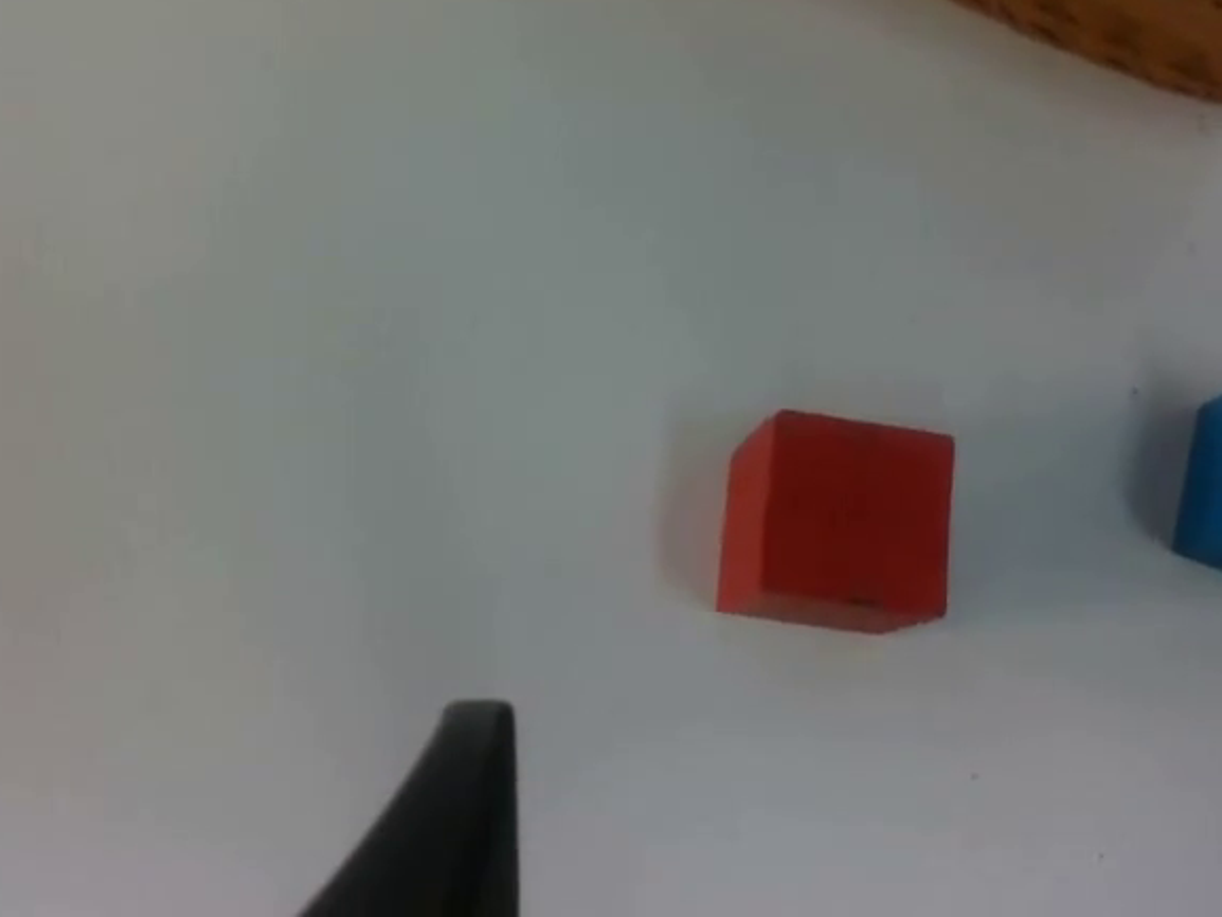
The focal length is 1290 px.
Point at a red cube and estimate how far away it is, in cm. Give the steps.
Location: (837, 502)
Edge pixels: (728, 511), (947, 533)
Span in the image = √((947 - 728)² + (533 - 511)²) = 220 px
Real span ≈ 6.0 cm
Distance from the camera = focal length × real span / span in the image = 1290 × 6.0 / 220 = 35.2 cm
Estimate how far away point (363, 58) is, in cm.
41.3
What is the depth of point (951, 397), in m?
0.401
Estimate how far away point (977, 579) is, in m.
0.386
